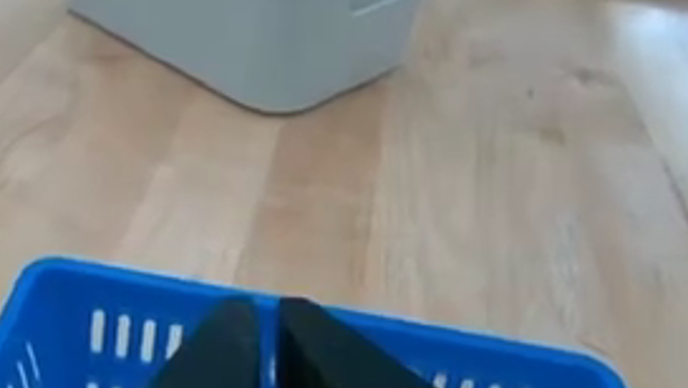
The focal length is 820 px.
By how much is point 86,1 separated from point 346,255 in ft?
0.762

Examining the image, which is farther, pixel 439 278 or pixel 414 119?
pixel 414 119

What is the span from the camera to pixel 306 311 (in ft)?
0.329

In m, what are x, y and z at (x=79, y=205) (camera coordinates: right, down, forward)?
(-0.109, 0.005, 0.323)

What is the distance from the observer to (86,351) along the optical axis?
22.1 cm

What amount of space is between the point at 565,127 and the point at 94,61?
253 millimetres

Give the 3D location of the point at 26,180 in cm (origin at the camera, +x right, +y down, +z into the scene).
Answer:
(-13.4, -0.6, 32.8)

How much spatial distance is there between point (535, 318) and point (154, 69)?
0.230 metres

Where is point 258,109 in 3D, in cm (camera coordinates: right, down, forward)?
(-4.4, -4.3, 41.1)

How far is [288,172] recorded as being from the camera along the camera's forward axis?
0.373 m

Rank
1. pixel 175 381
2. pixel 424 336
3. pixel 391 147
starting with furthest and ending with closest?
pixel 391 147
pixel 424 336
pixel 175 381

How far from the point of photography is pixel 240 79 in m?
0.401

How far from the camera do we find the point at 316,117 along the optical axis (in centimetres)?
42.0

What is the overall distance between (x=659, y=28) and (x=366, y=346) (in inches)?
22.73

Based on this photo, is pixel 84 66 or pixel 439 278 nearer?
pixel 439 278

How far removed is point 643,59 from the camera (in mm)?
562

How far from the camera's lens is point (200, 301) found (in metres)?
0.216

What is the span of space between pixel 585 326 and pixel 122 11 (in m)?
0.278

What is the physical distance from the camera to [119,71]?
0.419m

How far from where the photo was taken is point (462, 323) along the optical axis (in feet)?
1.031

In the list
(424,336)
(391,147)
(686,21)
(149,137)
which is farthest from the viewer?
(686,21)

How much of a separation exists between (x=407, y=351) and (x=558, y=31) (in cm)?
40.3

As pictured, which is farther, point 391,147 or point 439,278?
point 391,147
